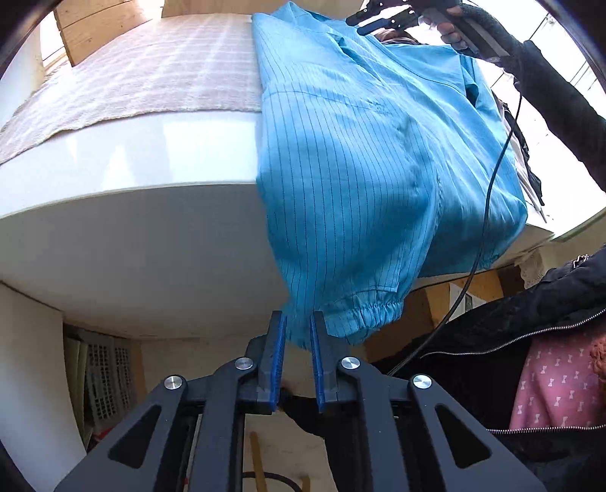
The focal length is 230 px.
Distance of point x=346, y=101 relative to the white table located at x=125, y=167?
13.1 cm
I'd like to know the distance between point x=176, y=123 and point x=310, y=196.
8.7 cm
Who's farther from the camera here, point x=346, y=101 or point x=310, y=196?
Point x=346, y=101
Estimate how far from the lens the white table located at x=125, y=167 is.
8.2 cm
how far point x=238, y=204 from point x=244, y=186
1.2 cm
